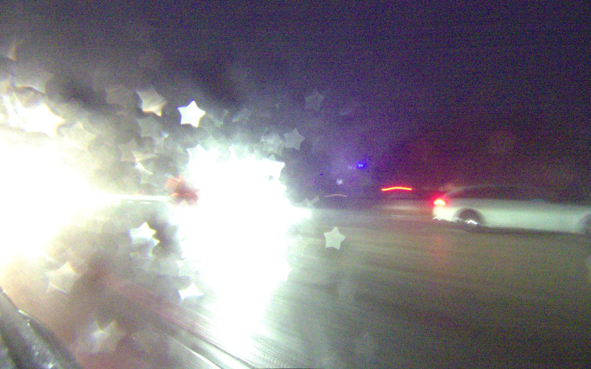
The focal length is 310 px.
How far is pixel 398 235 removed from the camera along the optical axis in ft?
30.0

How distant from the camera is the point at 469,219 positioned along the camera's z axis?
945cm

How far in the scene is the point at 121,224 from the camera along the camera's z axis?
13735 millimetres

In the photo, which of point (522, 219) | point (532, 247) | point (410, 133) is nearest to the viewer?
point (532, 247)

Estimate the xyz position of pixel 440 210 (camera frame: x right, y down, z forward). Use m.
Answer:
(4.88, 0.85, 10.03)

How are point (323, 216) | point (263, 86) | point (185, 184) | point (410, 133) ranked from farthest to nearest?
1. point (185, 184)
2. point (410, 133)
3. point (323, 216)
4. point (263, 86)

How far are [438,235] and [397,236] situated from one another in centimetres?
198

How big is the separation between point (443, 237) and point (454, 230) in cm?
39

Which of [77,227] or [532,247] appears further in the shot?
[77,227]

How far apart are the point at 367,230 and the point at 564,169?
141 ft

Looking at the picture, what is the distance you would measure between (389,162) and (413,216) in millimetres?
49550

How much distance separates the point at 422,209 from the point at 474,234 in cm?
173

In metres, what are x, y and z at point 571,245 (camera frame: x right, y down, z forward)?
(6.61, 1.43, 7.22)

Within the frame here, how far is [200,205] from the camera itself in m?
11.9

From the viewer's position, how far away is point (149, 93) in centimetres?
128

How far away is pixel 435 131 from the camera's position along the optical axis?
54776 mm

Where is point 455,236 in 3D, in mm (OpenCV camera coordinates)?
(5020, 1571, 9350)

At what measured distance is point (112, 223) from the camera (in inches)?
541

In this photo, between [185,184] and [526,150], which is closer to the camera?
[526,150]

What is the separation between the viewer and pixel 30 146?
122 inches

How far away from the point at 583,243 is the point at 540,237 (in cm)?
113

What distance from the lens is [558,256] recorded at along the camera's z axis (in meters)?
6.18

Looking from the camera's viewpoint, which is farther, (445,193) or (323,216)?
(323,216)
